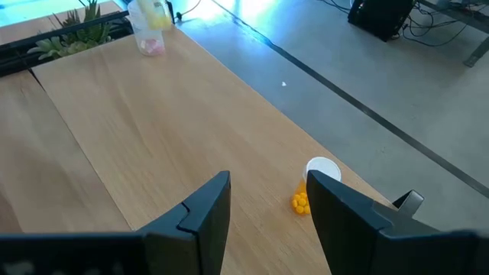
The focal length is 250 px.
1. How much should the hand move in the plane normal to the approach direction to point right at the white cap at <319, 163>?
41 mm right, 27 mm down
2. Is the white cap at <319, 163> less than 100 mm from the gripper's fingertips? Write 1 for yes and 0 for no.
1
